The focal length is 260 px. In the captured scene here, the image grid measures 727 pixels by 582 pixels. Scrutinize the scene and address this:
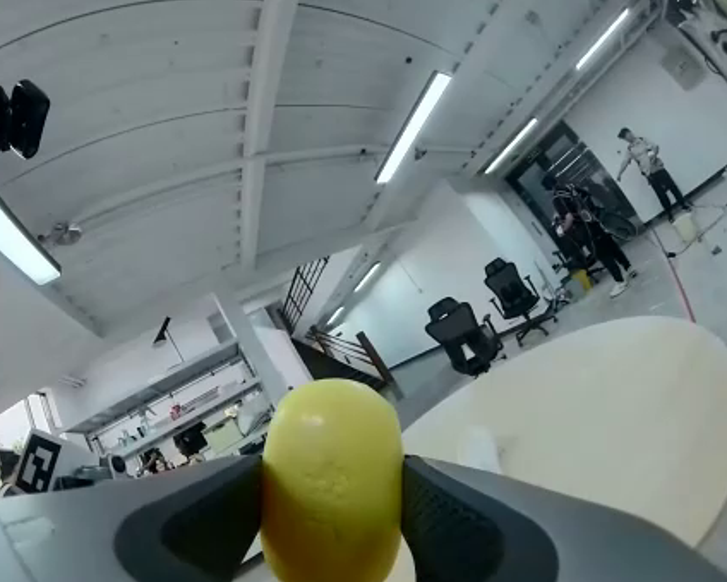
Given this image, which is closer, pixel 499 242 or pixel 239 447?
pixel 239 447

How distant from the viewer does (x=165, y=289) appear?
256.0 centimetres

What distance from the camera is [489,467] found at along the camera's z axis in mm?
402

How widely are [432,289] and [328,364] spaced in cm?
314.5

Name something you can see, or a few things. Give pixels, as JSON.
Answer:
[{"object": "soap", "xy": [330, 490]}]

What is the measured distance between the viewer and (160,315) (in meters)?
2.423

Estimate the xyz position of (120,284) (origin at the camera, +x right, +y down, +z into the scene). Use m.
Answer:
(-2.448, -0.170, 2.005)

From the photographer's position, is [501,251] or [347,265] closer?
[501,251]

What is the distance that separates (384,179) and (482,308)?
3.070m

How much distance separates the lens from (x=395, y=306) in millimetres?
6250

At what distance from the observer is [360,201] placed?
3.805 meters

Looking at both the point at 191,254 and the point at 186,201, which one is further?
the point at 191,254

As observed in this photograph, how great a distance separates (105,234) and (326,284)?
168.95 inches

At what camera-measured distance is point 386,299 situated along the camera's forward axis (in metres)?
6.384

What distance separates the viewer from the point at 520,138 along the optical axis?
12.221ft

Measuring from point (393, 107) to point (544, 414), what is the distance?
2944 mm

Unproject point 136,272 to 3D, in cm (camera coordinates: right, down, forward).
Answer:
(-225.7, -27.8, 205.8)

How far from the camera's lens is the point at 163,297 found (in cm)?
252.2
